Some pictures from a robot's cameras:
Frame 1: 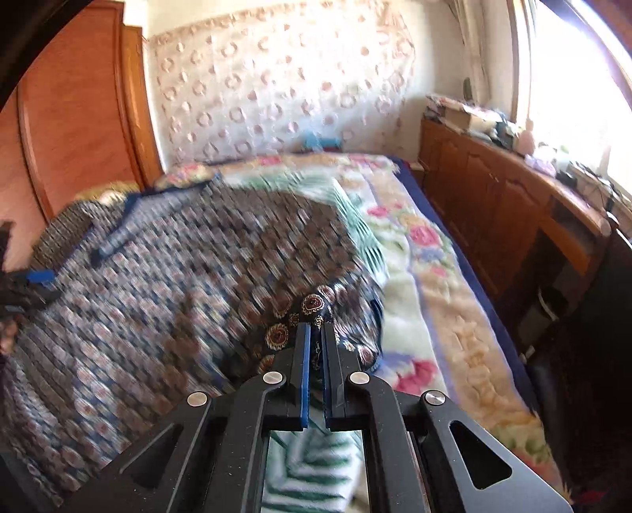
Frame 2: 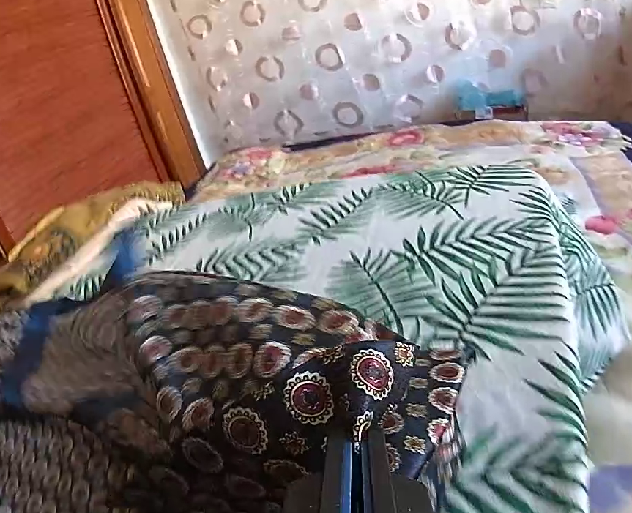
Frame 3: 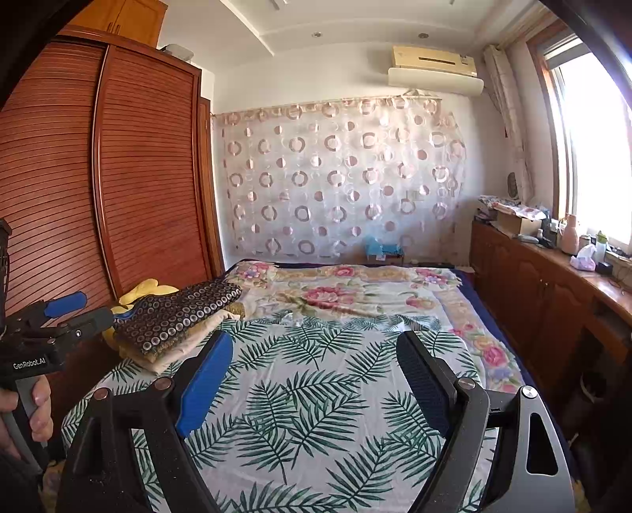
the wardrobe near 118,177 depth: 69.0 cm
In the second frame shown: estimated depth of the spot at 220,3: 200.8 cm
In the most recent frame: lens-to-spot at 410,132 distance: 170.2 cm
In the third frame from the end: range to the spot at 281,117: 172.2 cm
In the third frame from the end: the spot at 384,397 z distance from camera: 6.7 cm
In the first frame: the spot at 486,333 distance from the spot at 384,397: 50.2 cm
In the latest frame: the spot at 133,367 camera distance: 36.1 cm
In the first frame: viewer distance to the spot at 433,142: 151.8 cm
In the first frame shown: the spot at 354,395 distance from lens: 7.3 cm
